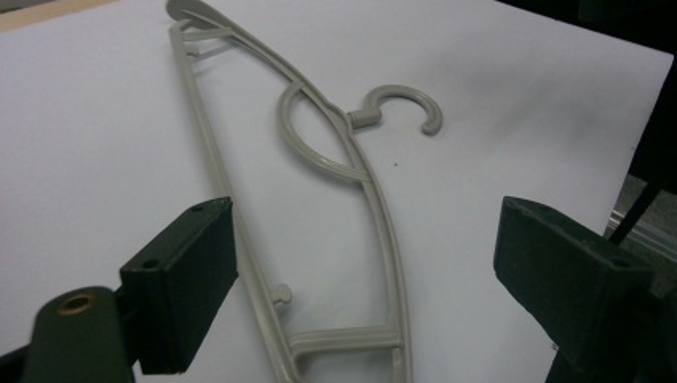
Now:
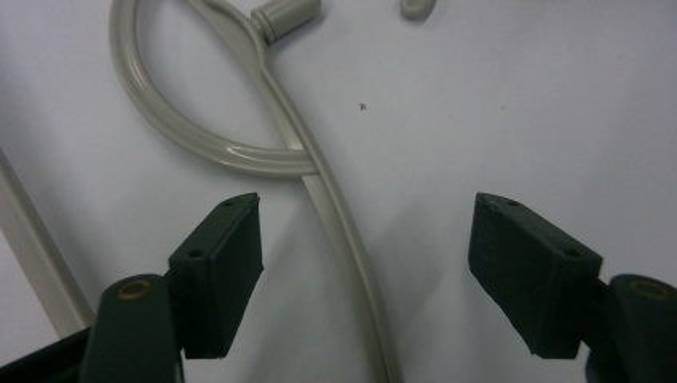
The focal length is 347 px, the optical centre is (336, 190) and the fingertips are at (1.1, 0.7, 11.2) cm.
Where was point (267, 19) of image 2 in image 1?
[355, 117]
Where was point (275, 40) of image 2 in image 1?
[356, 127]
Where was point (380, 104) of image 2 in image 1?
[406, 164]
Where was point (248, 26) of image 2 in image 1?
[345, 117]
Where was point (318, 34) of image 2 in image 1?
[377, 131]
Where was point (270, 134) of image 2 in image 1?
[346, 162]
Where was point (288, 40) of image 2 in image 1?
[362, 130]
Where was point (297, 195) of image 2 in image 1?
[356, 191]
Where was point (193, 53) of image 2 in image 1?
[313, 124]
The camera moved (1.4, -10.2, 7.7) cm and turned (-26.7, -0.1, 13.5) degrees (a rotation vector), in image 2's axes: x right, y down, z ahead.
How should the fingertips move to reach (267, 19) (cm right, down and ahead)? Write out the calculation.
In image 1: (355, 117)
Lens distortion: small
Without the rotation = (355, 117) rotated by (26.7, 0.1, -13.5) degrees = (316, -89)
Shift in y = -89 - 19 = -108 px
Pixels from centre = -89 - 190 = -279 px
Depth = (focal length * move down - pixels from centre * move ahead) / shift = (347 * (-10.2) - (-279) * 7.7) / (-108) = (-3539.4 - (-2148.3)) / (-108) = -1391.1 / (-108) = 12.9 cm
Right of the camera = (x - centre x) * depth / focal length = (267 - 336) * 12.9 / 347 = -2.6 cm
Down from the camera = (y - centre y) * depth / focal length = (19 - 190) * 12.9 / 347 = -6.4 cm
From the fingertips = (right, down, depth) - fingertips = (-2.6, -6.4, 12.9) - (1.1, 0.7, 11.2) = (-3.7, -7.1, 1.7) cm
Between the fingers? no
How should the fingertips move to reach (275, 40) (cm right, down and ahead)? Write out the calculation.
In image 1: (356, 127)
Lens distortion: small
Without the rotation = (356, 127) rotated by (26.7, 0.1, -13.5) degrees = (320, -74)
Shift in y = -74 - 40 = -114 px
Pixels from centre = -74 - 190 = -264 px
Depth = (focal length * move down - pixels from centre * move ahead) / shift = (347 * (-10.2) - (-264) * 7.7) / (-114) = (-3539.4 - (-2032.8)) / (-114) = -1506.6 / (-114) = 13.2 cm
Right of the camera = (x - centre x) * depth / focal length = (275 - 336) * 13.2 / 347 = -2.3 cm
Down from the camera = (y - centre y) * depth / focal length = (40 - 190) * 13.2 / 347 = -5.7 cm
From the fingertips = (right, down, depth) - fingertips = (-2.3, -5.7, 13.2) - (1.1, 0.7, 11.2) = (-3.4, -6.4, 2.0) cm
Between the fingers? no
